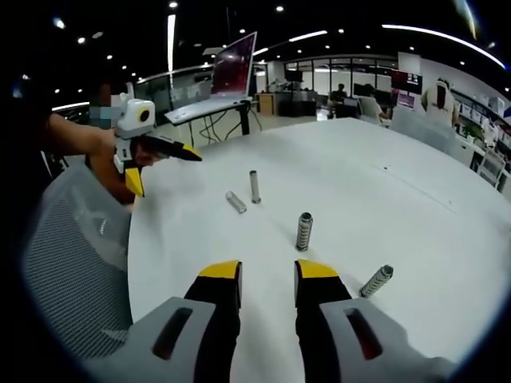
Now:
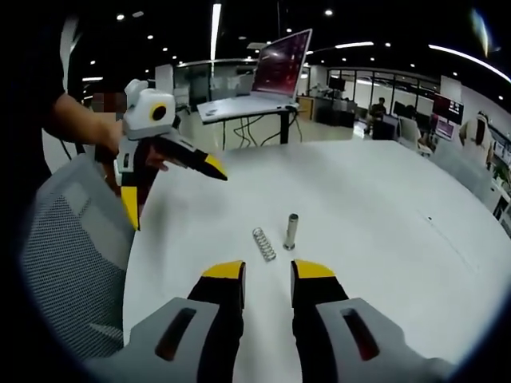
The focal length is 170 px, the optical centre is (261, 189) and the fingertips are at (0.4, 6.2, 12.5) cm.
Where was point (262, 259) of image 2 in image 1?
[236, 213]
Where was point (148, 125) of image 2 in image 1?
[137, 126]
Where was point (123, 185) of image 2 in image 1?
[126, 169]
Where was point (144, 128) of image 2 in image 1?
[134, 128]
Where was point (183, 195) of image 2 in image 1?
[166, 185]
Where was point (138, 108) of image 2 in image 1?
[128, 114]
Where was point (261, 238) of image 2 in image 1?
[234, 200]
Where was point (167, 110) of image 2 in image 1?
[150, 113]
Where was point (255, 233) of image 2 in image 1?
[228, 196]
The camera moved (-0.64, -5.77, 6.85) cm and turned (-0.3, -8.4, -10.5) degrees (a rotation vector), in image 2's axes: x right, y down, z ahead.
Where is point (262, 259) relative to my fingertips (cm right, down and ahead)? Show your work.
Same point in image 1: (236, 213)
Lens distortion: too large to triangulate
Depth: about 20.9 cm
Right of the camera: about 0.1 cm
Down from the camera: about 9.3 cm
From the fingertips = (right, down, depth) - fingertips = (0.1, 9.3, 20.9) - (0.4, 6.2, 12.5) = (-0.3, 3.1, 8.4) cm
Between the fingers? no
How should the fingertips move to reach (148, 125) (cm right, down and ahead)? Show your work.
Same point in image 1: (137, 126)
Lens distortion: too large to triangulate
Depth: about 17.7 cm
Right of the camera: about -15.0 cm
Down from the camera: about -8.4 cm
From the fingertips = (right, down, depth) - fingertips = (-15.0, -8.4, 17.7) - (0.4, 6.2, 12.5) = (-15.4, -14.6, 5.2) cm
Between the fingers? no
